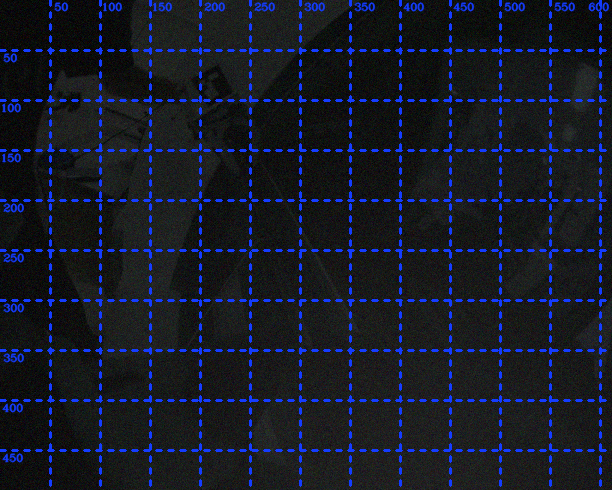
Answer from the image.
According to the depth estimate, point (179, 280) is 627 mm from the camera.
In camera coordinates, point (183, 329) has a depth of 549 mm.
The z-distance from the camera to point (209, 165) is 425 mm.
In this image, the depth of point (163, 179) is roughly 385 mm.
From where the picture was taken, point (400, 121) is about 445 mm away.
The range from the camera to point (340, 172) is 516 mm.
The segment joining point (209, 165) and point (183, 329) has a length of 644 mm.
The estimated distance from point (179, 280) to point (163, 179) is 455 mm.
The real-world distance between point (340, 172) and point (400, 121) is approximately 283 mm.
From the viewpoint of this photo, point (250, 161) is 286 mm away.
